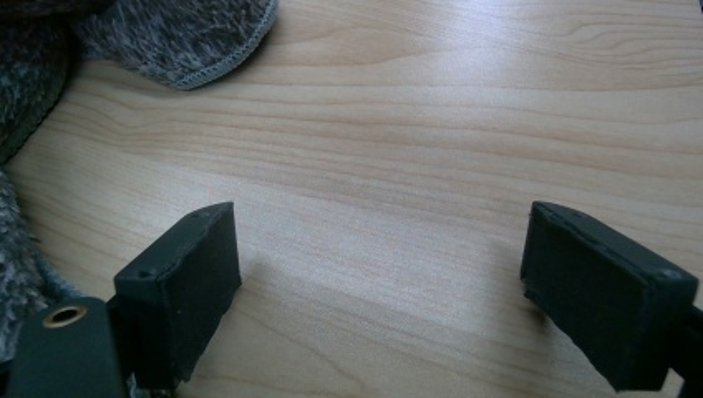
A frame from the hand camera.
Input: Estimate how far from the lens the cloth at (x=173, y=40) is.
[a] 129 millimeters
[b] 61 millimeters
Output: [a]
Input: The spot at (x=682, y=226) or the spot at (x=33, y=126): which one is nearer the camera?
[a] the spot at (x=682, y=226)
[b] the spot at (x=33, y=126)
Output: [a]
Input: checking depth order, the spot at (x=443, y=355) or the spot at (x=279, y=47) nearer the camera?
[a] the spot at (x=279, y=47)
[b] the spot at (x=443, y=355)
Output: [b]
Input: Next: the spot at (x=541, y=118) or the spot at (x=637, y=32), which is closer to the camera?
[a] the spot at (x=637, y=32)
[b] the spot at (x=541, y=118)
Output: [b]
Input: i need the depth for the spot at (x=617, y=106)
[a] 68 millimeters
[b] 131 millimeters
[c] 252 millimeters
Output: [b]
